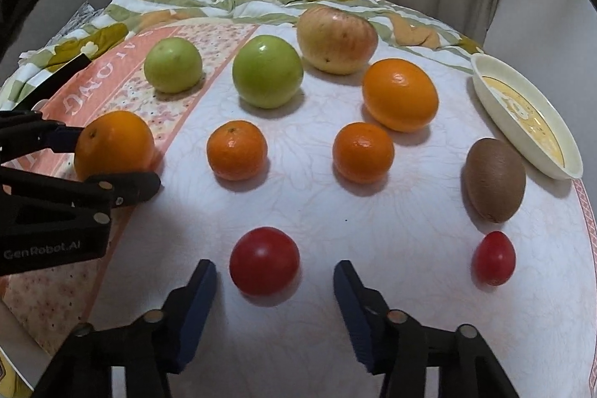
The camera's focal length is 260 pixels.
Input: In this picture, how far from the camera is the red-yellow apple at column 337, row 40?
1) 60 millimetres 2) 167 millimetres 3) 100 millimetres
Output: 2)
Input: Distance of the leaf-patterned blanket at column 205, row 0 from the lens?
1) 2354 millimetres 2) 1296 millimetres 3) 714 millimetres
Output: 3)
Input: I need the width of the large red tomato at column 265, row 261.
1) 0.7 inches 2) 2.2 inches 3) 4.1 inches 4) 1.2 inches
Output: 4)
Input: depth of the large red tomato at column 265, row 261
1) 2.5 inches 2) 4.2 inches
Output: 2)
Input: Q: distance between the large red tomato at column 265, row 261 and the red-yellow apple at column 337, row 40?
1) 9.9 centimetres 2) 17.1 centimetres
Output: 2)
